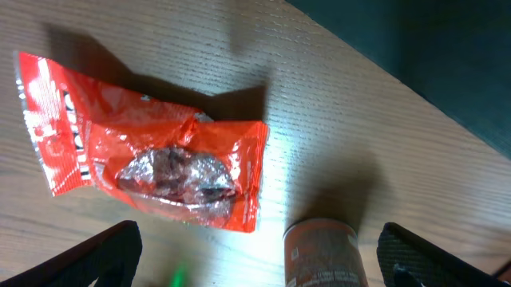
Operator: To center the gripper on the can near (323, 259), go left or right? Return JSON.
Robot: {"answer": "right"}
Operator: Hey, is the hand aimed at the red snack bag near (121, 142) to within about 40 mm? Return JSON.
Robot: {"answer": false}
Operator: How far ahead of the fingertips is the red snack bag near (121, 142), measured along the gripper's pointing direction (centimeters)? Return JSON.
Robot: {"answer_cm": 6.6}
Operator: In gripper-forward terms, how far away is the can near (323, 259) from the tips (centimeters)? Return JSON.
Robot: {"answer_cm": 6.5}
